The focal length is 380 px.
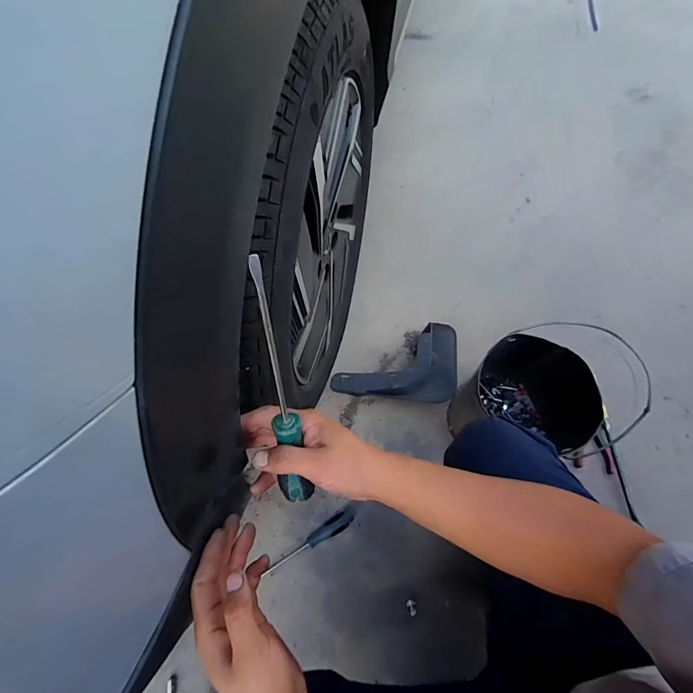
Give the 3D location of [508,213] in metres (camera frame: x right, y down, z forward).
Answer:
(0.544, -0.447, 1.293)

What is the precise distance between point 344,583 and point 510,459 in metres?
0.478

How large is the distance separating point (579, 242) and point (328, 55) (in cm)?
118.4

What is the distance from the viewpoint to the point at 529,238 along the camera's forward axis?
1.322m

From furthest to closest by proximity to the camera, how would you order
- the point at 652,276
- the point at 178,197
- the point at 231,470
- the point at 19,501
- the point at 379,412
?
1. the point at 652,276
2. the point at 379,412
3. the point at 19,501
4. the point at 231,470
5. the point at 178,197

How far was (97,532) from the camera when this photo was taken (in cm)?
46.0

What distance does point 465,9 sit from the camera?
170.2cm

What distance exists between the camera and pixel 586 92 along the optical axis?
4.952 ft

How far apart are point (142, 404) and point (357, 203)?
77.7 cm

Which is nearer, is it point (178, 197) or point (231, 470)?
point (178, 197)

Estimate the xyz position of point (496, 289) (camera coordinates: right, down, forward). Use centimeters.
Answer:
(42.9, -16.5, 110.3)

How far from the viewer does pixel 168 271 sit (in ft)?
0.574

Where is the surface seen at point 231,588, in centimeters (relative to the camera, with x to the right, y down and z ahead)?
(-9.2, 19.5, 30.9)

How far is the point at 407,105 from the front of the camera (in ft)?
4.644

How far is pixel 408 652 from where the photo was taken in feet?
2.337

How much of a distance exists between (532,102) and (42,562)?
187.8cm

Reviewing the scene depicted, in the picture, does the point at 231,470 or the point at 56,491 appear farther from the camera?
the point at 56,491

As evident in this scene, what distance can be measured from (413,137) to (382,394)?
989 mm

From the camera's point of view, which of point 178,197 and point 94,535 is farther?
point 94,535

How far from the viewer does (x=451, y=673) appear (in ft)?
2.262

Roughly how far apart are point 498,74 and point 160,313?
187.3cm

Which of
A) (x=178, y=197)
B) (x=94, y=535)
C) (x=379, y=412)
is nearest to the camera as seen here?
(x=178, y=197)

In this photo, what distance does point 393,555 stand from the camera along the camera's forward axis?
2.531ft
